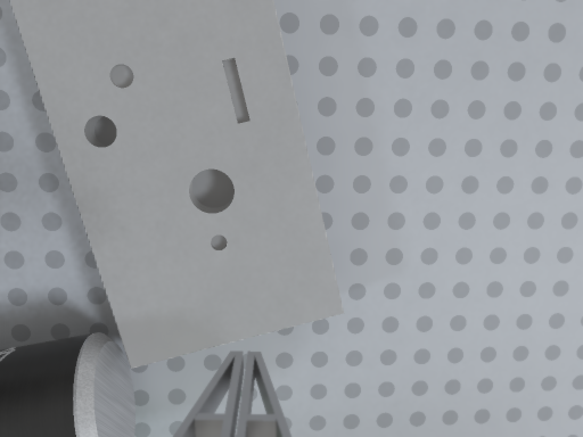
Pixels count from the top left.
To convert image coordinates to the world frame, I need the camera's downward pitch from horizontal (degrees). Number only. 78
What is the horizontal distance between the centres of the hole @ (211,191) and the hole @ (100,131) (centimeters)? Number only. 4.3
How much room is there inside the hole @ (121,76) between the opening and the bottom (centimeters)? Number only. 0.3
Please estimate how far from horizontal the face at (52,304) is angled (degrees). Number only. 0
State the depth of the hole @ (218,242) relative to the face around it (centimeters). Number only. 0.3
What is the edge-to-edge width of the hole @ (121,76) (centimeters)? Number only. 0.8
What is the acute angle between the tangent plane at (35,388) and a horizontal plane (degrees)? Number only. 49
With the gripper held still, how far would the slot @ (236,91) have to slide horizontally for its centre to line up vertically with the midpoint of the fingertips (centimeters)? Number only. 6.6
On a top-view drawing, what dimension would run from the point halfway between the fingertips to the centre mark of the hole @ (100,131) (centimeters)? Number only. 7.1
